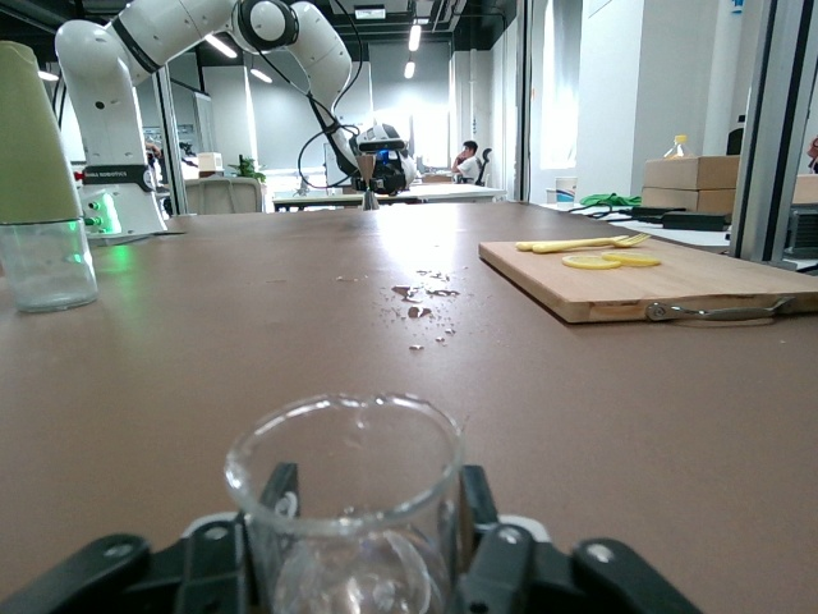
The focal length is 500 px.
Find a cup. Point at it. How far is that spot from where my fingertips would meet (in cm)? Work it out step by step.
Where the fingertips would meet: pixel (379, 489), depth ≈ 16.4 cm
Cup: pixel (345, 485), depth ≈ 15.8 cm
Ahead = object depth − fingertip depth = 15.8 − 16.4 = -0.6 cm
Right of the fingertips ≈ -1.0 cm
Down from the fingertips ≈ -0.3 cm
Distance = √(ahead² + right² + down²) = √((-0.6)² + (-1.0)² + (-0.3)²) = 1.2 cm
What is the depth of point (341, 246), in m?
0.82
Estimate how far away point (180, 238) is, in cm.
99.5
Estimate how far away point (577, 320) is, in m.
0.37
